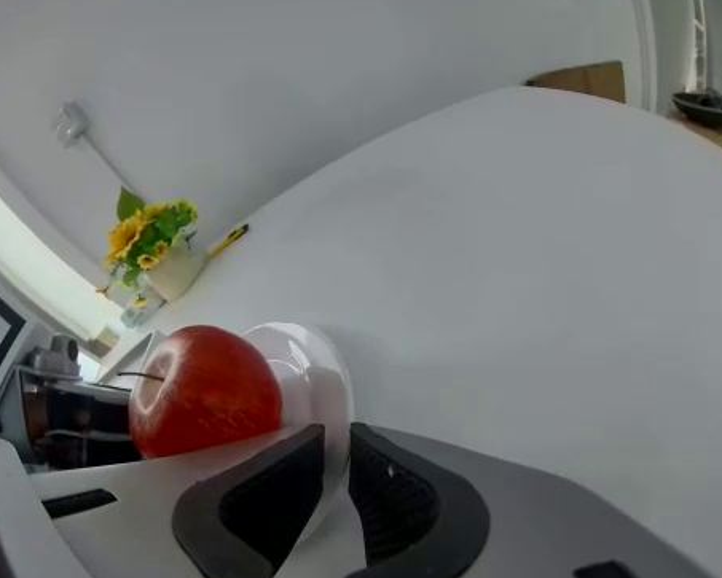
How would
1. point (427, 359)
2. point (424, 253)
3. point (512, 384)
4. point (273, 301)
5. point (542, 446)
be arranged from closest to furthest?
point (542, 446), point (512, 384), point (427, 359), point (424, 253), point (273, 301)

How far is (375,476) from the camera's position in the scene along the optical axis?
7.7cm

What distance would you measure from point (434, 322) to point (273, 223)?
1.033 ft

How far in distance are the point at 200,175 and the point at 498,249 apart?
2.119 feet

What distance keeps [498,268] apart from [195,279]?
0.463m

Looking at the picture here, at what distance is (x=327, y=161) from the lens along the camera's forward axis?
1.860 feet

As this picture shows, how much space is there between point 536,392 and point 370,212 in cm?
20.8

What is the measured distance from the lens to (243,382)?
84 millimetres

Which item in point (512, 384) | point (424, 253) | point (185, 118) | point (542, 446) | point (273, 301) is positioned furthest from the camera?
point (185, 118)

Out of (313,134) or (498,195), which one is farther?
(313,134)

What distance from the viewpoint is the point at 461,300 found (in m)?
0.135

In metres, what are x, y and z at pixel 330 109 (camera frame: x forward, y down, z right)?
(0.495, -0.423, -0.061)

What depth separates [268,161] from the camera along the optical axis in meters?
0.528

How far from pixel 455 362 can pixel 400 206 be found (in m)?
0.162

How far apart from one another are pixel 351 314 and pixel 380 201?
14.3cm

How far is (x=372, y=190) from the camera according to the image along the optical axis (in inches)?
10.93

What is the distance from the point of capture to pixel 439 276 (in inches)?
6.03

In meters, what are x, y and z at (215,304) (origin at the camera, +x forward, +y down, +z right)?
(0.275, 0.018, -0.186)

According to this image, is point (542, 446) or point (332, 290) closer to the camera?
point (542, 446)

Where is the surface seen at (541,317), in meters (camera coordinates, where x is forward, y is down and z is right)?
(0.108, 0.013, 0.091)

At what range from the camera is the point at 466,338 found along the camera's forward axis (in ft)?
0.392

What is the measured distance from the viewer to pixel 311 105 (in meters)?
0.478

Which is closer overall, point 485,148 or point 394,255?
point 394,255
